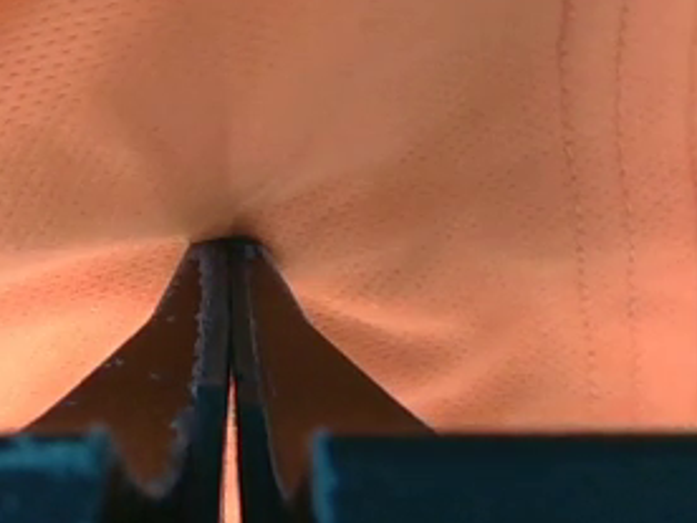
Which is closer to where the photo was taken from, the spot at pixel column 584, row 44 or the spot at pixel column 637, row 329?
spot at pixel column 584, row 44

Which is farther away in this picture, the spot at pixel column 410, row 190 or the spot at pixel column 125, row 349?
spot at pixel column 410, row 190

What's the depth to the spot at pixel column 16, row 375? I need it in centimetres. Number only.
15.4

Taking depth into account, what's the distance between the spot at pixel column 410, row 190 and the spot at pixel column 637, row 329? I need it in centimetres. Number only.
4.6

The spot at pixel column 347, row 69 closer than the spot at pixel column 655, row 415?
yes

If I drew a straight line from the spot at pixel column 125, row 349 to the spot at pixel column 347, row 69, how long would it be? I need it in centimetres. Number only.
4.6

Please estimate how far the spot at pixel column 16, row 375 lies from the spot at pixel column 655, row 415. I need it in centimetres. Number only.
10.4

